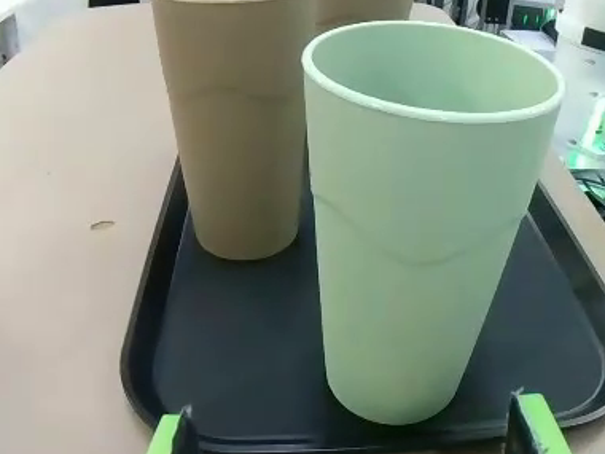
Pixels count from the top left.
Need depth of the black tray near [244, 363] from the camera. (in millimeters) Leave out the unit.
275
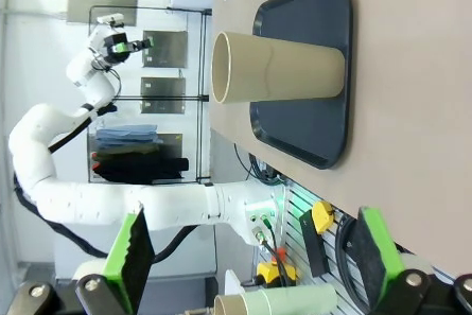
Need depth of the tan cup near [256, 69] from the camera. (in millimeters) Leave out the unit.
428
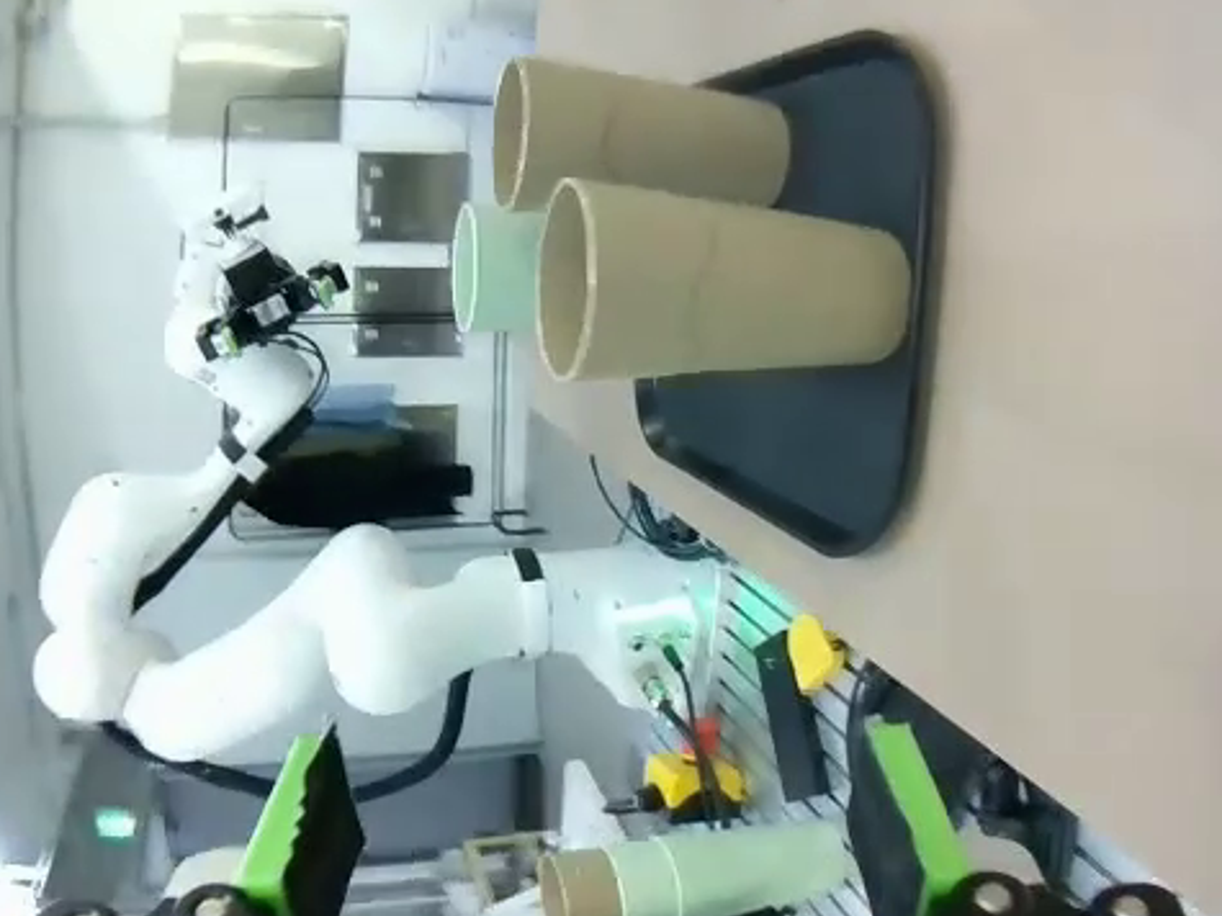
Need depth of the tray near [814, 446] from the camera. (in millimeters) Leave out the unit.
495
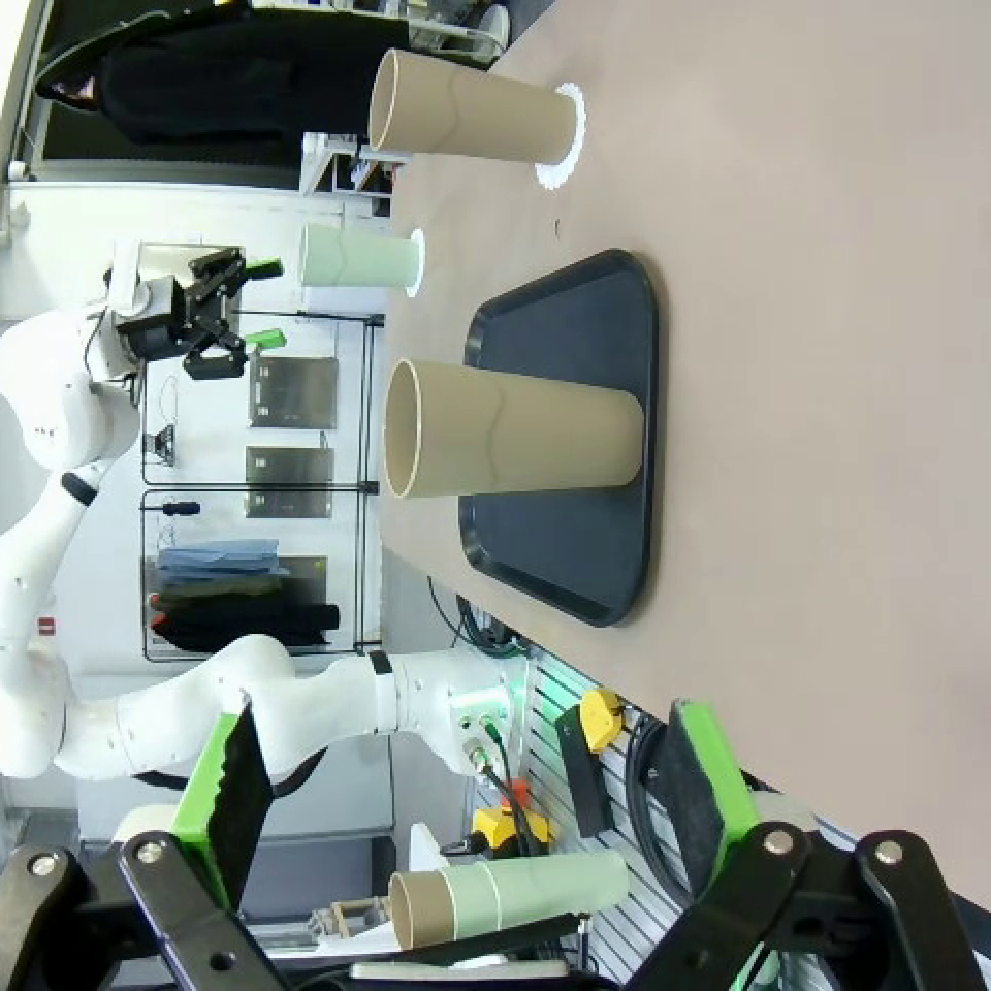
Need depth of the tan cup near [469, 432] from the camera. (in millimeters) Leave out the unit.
427
